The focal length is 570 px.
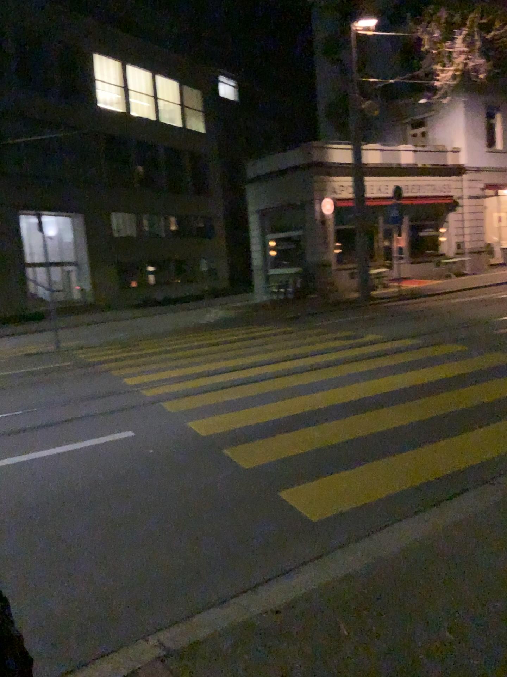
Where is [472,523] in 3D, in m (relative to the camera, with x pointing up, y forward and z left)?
(-1.19, 3.51, -1.37)

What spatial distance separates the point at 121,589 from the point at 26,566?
2.30ft

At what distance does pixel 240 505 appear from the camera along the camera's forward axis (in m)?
4.07

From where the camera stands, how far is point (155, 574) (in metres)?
3.27

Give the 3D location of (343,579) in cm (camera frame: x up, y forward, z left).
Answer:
(-131, 298, -48)

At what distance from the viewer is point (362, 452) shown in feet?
15.9

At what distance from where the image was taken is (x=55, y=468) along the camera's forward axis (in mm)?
4902

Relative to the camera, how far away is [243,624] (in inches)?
104

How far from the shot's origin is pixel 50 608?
118 inches

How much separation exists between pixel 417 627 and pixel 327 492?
1.68 m

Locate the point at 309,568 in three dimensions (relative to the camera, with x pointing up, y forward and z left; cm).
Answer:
(-133, 317, -32)

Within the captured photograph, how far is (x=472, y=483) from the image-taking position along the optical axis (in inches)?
163

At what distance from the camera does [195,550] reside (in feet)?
11.5

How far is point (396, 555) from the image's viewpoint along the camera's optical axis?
3.19 meters
